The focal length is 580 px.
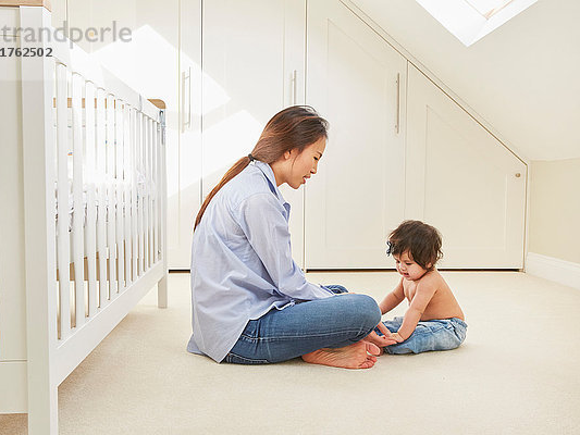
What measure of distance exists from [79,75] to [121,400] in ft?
2.32

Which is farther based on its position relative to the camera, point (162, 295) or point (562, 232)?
point (562, 232)

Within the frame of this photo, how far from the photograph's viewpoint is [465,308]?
7.67ft

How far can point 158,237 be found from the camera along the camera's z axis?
2367 mm

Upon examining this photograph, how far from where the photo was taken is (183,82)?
320 cm

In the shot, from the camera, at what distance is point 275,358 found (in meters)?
1.54

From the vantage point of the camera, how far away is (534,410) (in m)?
1.23

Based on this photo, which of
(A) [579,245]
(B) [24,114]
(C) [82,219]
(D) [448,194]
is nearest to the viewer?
(B) [24,114]

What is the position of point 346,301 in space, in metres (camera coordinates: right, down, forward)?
(0.14, 0.21, 1.47)

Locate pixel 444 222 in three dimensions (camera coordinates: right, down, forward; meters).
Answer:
(0.89, 0.03, 3.37)

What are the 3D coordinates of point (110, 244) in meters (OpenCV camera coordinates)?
(-0.46, 0.07, 1.50)

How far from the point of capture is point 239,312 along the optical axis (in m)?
1.50

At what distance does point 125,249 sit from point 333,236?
1727 mm

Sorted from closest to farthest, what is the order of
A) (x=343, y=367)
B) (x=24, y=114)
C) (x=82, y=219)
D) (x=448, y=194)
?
(x=24, y=114) → (x=82, y=219) → (x=343, y=367) → (x=448, y=194)

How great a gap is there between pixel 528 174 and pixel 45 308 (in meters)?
3.03

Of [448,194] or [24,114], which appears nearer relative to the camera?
[24,114]

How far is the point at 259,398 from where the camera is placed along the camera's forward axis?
1305 millimetres

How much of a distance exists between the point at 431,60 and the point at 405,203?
31.9 inches

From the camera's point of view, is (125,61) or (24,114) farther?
(125,61)

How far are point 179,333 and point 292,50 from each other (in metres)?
1.89

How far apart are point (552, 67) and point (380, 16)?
1.14 meters

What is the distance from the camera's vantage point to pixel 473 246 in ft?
11.1

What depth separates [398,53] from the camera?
332 cm
